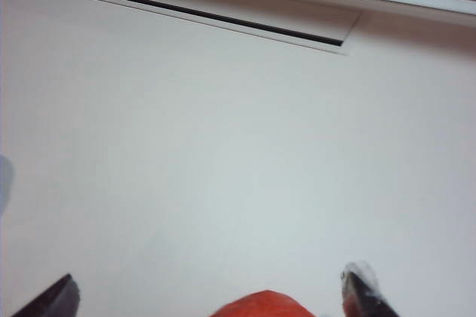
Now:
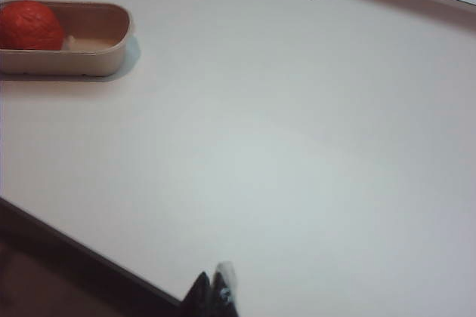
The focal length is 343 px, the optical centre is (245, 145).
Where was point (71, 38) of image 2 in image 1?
out of view
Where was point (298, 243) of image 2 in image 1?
out of view
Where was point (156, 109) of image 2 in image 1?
out of view
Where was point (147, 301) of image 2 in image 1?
out of view
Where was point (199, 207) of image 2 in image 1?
out of view
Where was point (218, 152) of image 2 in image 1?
out of view
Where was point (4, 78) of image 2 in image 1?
out of view
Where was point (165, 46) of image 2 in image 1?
[65, 183]
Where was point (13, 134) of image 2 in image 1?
out of view
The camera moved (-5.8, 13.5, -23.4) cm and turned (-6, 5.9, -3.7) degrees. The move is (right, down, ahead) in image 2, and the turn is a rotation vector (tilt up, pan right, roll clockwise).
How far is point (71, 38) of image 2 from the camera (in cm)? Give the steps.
In image 1: out of view, so can't triangulate
Depth ≈ 48.1 cm
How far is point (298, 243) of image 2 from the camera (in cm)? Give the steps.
In image 1: out of view, so can't triangulate
Depth ≈ 32.4 cm
